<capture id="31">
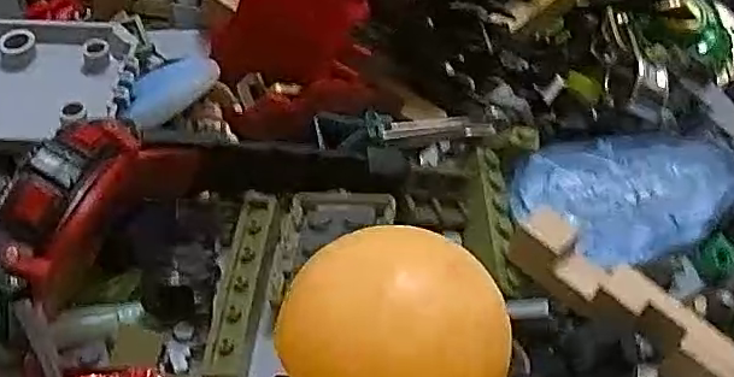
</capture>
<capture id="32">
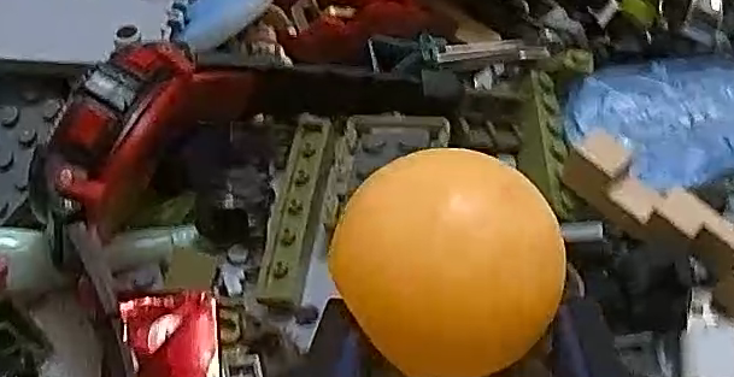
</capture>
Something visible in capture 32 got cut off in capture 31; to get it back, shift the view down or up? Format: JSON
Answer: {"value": "down"}
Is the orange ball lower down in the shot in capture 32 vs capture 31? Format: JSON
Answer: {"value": "no"}
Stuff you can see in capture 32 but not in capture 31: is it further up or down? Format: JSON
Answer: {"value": "down"}
